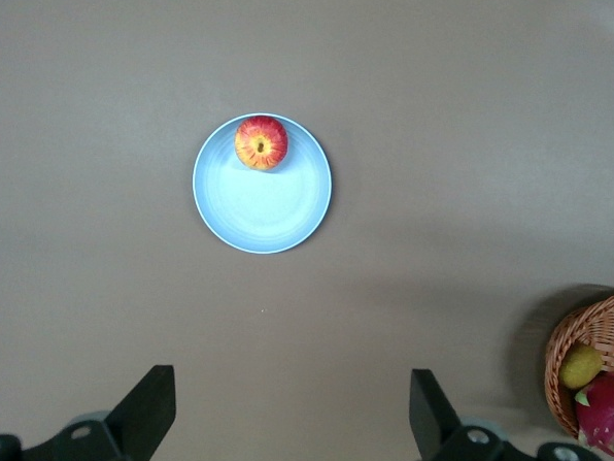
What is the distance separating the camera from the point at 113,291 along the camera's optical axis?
24.81 inches

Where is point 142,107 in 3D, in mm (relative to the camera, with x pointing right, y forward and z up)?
(-240, 592, 179)

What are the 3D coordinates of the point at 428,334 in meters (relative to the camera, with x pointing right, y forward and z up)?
(0.190, 0.615, -0.163)

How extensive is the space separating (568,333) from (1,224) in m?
0.852

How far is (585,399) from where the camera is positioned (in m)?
0.529

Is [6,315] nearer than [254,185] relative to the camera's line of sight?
No

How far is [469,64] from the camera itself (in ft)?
1.849

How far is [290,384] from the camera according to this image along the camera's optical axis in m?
0.636

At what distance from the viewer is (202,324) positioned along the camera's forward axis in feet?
2.068

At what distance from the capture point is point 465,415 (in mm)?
629

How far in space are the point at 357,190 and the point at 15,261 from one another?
543 millimetres

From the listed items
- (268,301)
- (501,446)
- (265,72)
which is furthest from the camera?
(268,301)

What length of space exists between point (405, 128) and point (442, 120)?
0.055 meters

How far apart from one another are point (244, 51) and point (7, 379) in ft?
2.118

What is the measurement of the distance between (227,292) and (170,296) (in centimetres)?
9.0

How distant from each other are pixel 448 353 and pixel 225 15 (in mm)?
603

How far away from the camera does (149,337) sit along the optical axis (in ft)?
2.091

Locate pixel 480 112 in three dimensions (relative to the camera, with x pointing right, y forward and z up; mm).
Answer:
(251, 570, 169)

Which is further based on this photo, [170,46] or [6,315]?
[6,315]

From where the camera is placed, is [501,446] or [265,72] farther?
[265,72]

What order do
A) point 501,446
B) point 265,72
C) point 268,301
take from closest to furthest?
point 501,446, point 265,72, point 268,301

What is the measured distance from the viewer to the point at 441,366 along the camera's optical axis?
2.037ft

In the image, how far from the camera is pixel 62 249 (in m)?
0.626
